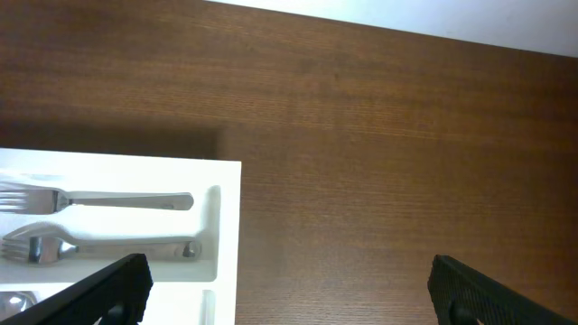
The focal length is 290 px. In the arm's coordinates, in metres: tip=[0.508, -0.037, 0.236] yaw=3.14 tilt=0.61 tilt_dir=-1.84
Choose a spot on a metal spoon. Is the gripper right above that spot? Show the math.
Metal spoon: pixel (16, 301)
Where the gripper would land: (248, 225)
Offset right in the picture ≈ -0.219 m
Offset up in the picture ≈ -0.070 m
Picture right, in the arm's axes = (cos(yaw), sin(yaw)) = (cos(3.14), sin(3.14)) = (-1.000, 0.002)
Picture up, in the arm's axes = (-sin(yaw), cos(yaw)) = (-0.002, -1.000)
Move = offset right * picture right + offset up * picture up = -0.219 * (-1.000, 0.002) + (-0.070) * (-0.002, -1.000) = (0.219, 0.070) m
Target = tip + move = (0.508, -0.037) + (0.219, 0.070) = (0.727, 0.033) m
Distance to move = sqrt(0.219^2 + 0.070^2) = 0.230 m
Lined up (within 0.02 m)? 0.230 >= 0.02, so no
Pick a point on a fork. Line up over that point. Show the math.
Fork: pixel (32, 199)
Where the gripper would land: (248, 225)
Offset right in the picture ≈ -0.219 m
Offset up in the picture ≈ 0.026 m
Picture right, in the arm's axes = (cos(yaw), sin(yaw)) = (cos(3.14), sin(3.14)) = (-1.000, 0.002)
Picture up, in the arm's axes = (-sin(yaw), cos(yaw)) = (-0.002, -1.000)
Move = offset right * picture right + offset up * picture up = -0.219 * (-1.000, 0.002) + 0.026 * (-0.002, -1.000) = (0.219, -0.026) m
Target = tip + move = (0.508, -0.037) + (0.219, -0.026) = (0.727, -0.063) m
Distance to move = sqrt(0.219^2 + (-0.026)^2) = 0.221 m
Lined up to begin with (within 0.02 m)? 0.221 >= 0.02, so no
